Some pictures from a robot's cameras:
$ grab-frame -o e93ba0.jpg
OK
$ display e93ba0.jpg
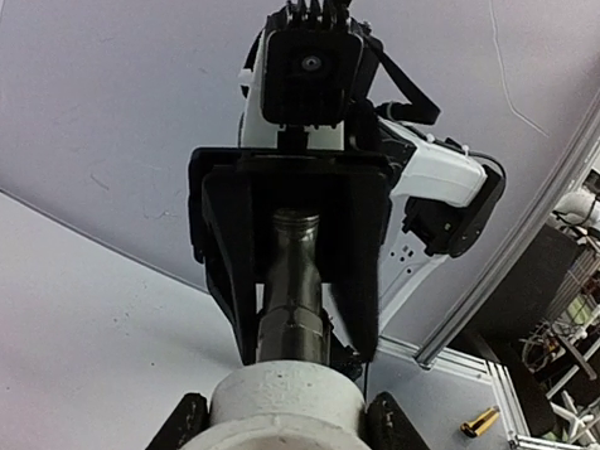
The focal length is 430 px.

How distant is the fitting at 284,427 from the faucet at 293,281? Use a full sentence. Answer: Measured point to point, the faucet at 293,281 and the fitting at 284,427 are 0.067 meters apart.
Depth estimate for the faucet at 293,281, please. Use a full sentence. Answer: From the viewpoint of this photo, the faucet at 293,281 is 0.136 meters away.
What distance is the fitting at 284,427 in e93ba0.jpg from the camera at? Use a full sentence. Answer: The fitting at 284,427 in e93ba0.jpg has a depth from the camera of 0.072 meters.
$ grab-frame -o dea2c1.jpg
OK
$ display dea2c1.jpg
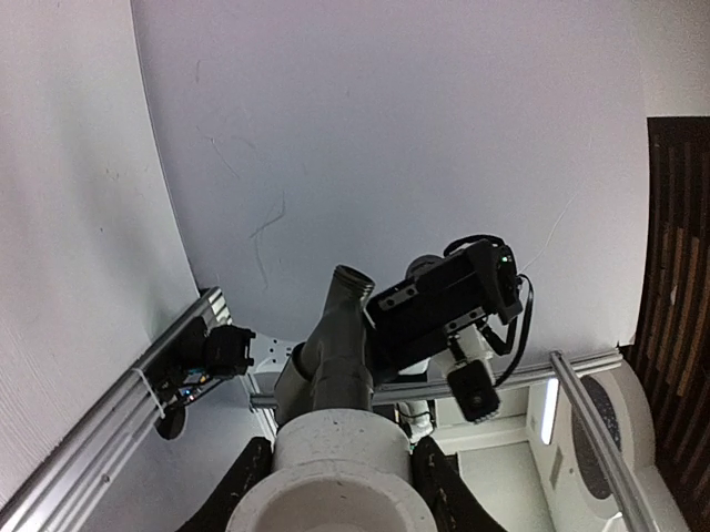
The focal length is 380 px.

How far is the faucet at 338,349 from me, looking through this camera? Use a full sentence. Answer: From the look of it, the faucet at 338,349 is 0.127 meters from the camera.
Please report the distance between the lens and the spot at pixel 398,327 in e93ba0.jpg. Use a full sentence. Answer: From where the picture was taken, the spot at pixel 398,327 in e93ba0.jpg is about 0.869 meters away.
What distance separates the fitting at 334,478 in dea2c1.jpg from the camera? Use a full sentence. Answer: Seen from the camera, the fitting at 334,478 in dea2c1.jpg lies at a depth of 0.067 meters.
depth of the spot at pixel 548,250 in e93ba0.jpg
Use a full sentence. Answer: The depth of the spot at pixel 548,250 in e93ba0.jpg is 1.415 meters.
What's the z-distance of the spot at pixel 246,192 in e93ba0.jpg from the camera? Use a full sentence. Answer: Measured from the camera, the spot at pixel 246,192 in e93ba0.jpg is 0.177 meters away.
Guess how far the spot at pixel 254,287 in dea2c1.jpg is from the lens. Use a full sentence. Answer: The estimated depth of the spot at pixel 254,287 in dea2c1.jpg from the camera is 0.779 meters.
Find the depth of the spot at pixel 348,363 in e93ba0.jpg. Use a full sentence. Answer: From the look of it, the spot at pixel 348,363 in e93ba0.jpg is 0.595 meters from the camera.
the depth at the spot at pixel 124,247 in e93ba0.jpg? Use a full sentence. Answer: The spot at pixel 124,247 in e93ba0.jpg sits 0.811 meters from the camera.
